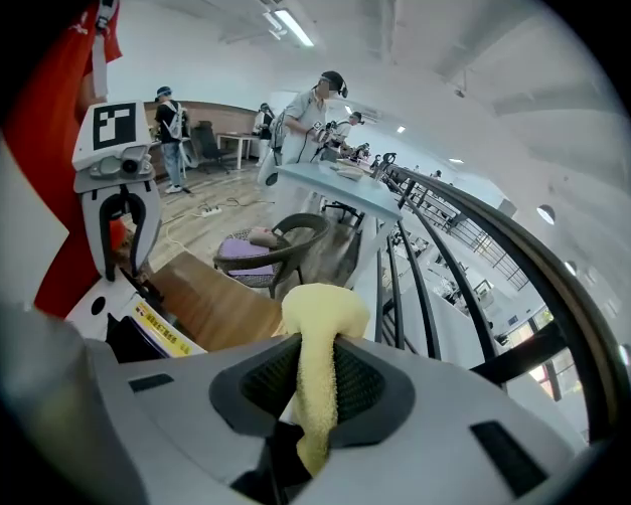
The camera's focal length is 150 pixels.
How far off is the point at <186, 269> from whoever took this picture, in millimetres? Approx. 220 mm
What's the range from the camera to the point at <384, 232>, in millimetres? Approx. 862 mm
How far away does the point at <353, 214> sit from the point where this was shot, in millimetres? Approx. 2388 mm
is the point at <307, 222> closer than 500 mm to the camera No
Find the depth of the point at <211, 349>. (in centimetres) Approx. 14.9 cm
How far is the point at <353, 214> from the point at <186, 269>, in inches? Approx. 95.2 in
